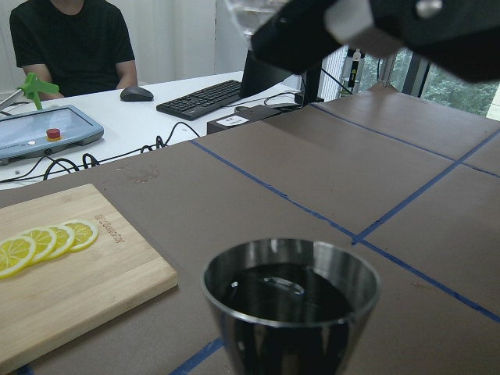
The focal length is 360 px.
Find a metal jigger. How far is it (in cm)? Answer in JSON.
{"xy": [289, 347], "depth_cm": 8.6}
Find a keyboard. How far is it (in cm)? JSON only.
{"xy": [205, 97], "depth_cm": 125.0}
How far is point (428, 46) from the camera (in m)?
0.07
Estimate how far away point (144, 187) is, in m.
0.57
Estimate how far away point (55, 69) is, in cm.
147.7
